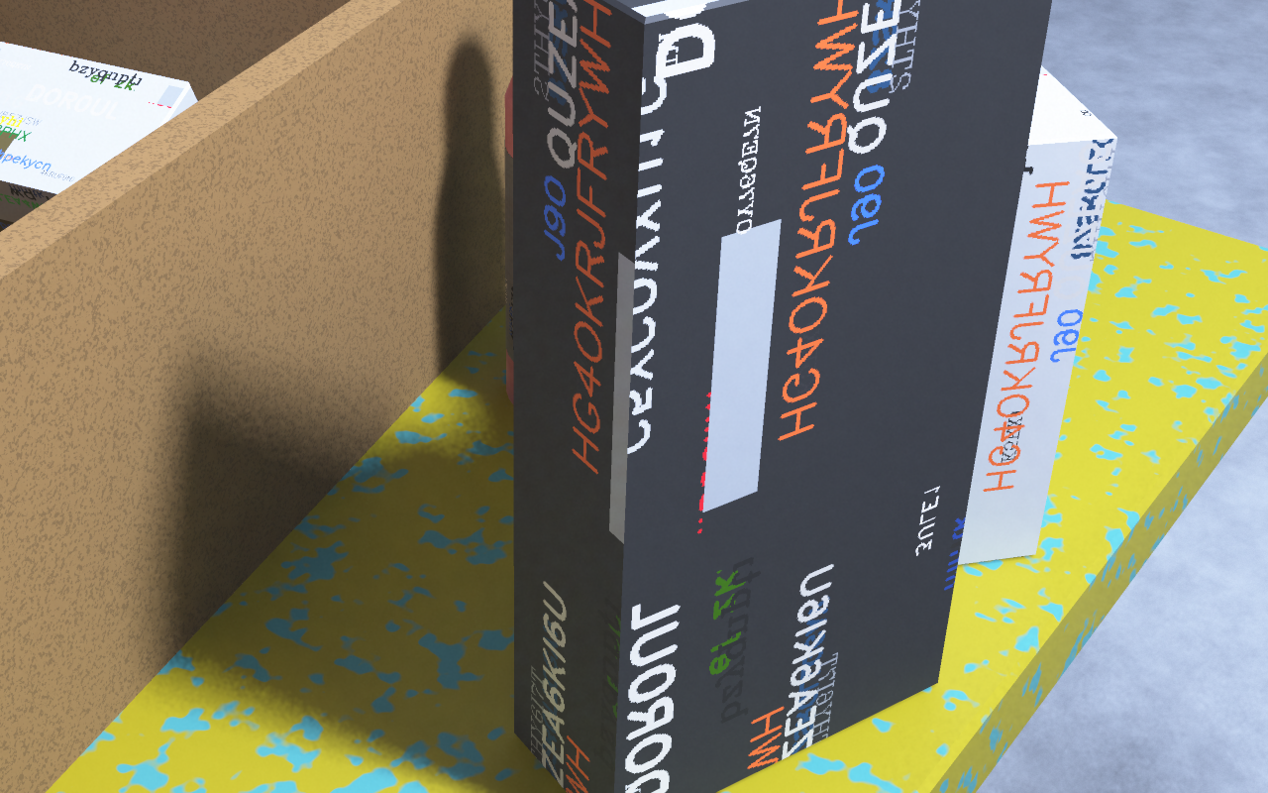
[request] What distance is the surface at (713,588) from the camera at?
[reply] 36.5cm
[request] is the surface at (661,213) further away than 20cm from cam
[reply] Yes
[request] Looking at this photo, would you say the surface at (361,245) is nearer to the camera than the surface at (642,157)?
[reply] No
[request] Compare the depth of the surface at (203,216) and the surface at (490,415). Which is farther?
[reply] The surface at (490,415)
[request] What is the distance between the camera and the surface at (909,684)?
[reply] 42.6cm
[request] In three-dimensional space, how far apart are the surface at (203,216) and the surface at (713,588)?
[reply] 13.9cm
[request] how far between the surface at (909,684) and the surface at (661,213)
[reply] 16.4cm
